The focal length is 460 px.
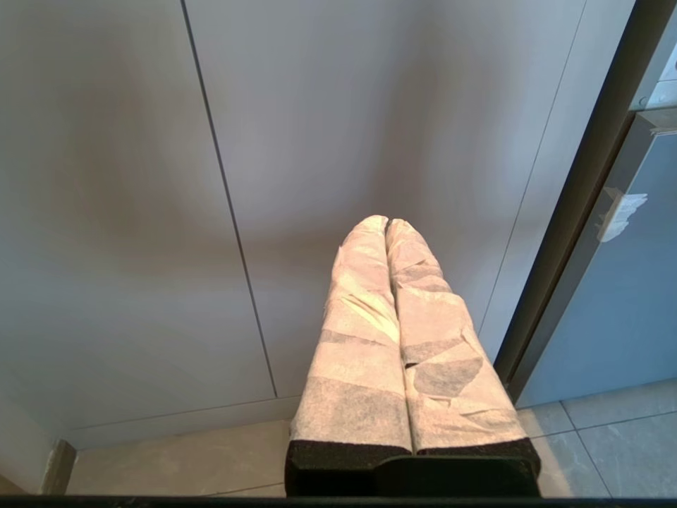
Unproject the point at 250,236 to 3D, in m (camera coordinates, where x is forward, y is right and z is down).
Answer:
(0.708, -0.134, -0.028)

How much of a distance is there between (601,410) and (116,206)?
1200mm

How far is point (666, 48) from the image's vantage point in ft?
1.930

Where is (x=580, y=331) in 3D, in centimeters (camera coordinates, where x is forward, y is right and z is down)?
(93.1, 48.8, 15.7)

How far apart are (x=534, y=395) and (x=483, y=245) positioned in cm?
51.5

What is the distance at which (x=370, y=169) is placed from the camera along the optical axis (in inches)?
25.94

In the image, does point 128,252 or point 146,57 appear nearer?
point 146,57

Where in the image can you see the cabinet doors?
(104, 212)

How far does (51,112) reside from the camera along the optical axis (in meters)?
0.525

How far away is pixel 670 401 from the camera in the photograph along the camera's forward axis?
1.176 meters

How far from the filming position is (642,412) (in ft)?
3.805

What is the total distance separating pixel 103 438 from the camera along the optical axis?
3.529ft

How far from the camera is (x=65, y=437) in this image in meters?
1.037

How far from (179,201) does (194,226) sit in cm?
4.8

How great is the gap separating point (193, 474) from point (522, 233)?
2.916 ft

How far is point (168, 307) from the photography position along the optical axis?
2.595ft

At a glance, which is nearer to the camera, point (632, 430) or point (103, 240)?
point (103, 240)

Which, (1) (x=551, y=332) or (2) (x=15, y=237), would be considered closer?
(2) (x=15, y=237)
